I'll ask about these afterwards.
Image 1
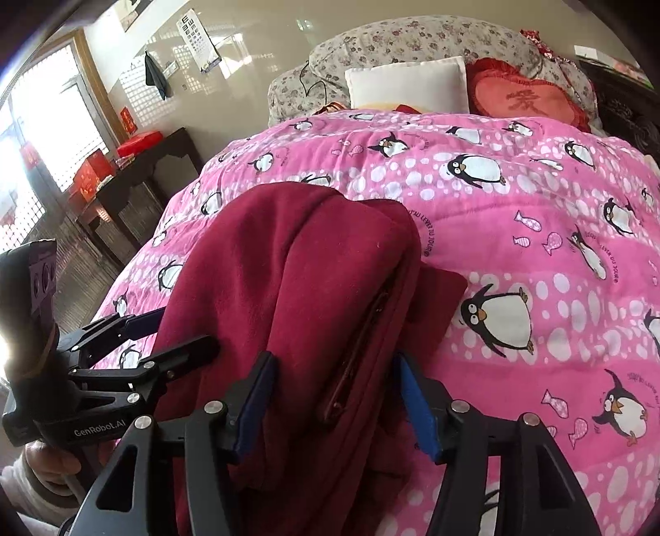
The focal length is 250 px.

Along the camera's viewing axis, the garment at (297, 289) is 129mm out.
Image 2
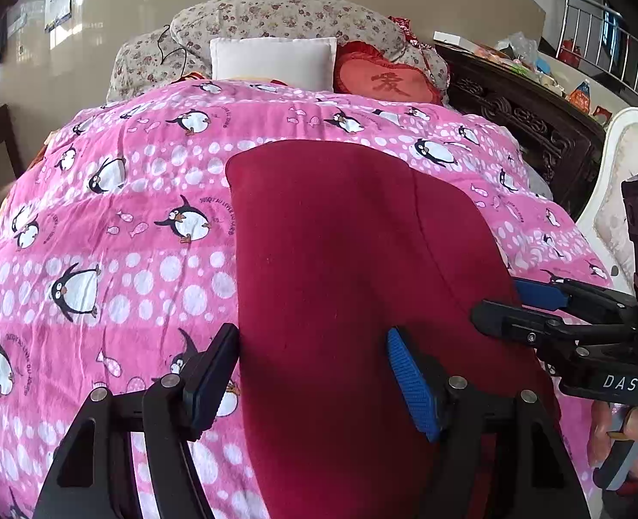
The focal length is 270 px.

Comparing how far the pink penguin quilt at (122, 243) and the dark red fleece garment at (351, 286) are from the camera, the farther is the pink penguin quilt.
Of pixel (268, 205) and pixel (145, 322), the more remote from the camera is pixel (145, 322).
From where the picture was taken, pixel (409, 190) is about 157mm away.
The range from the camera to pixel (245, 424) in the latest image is 91mm.
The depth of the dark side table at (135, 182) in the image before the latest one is 1173mm.
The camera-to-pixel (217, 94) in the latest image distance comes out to 321mm.
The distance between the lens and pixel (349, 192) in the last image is 139mm.
